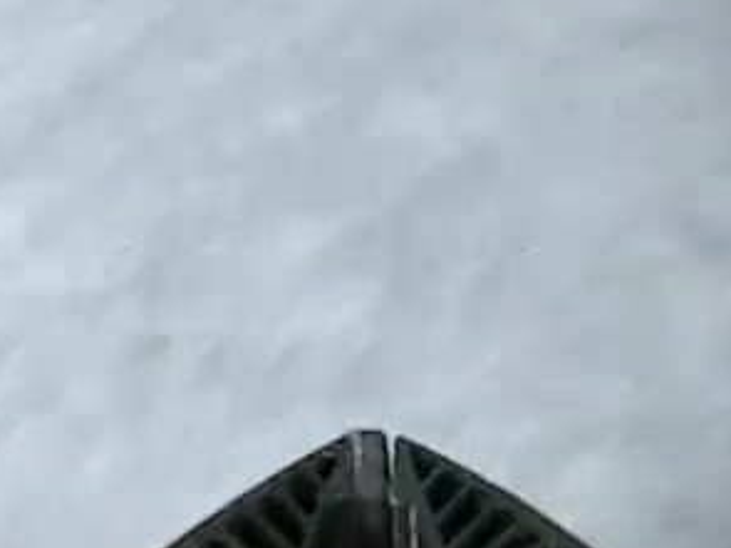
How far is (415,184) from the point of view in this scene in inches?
9.26

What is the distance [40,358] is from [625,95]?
0.449ft

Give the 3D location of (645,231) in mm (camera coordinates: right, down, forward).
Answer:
(59, -9, 233)

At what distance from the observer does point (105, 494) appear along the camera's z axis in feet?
0.838

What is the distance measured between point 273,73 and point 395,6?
2.8 centimetres

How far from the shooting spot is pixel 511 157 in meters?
0.232

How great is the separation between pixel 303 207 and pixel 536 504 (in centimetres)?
8.3

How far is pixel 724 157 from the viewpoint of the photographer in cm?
22.8

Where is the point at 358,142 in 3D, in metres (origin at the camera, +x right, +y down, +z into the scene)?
(-0.002, -0.027, 0.235)

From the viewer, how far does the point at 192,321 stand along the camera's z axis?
24.5 centimetres

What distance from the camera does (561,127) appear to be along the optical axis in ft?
0.756

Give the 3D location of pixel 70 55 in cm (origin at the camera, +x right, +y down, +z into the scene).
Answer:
(-6.0, -4.5, 23.7)

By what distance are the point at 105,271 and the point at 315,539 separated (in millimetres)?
141

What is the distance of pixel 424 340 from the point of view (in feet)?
0.792

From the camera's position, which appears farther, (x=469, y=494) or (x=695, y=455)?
(x=695, y=455)

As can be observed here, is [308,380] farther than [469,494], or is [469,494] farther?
[308,380]

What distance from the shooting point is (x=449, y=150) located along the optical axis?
233 mm

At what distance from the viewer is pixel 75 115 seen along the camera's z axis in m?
0.239

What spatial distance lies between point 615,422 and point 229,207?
0.095 meters

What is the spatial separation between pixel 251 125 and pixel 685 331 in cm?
10.1

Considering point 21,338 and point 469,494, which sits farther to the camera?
point 21,338
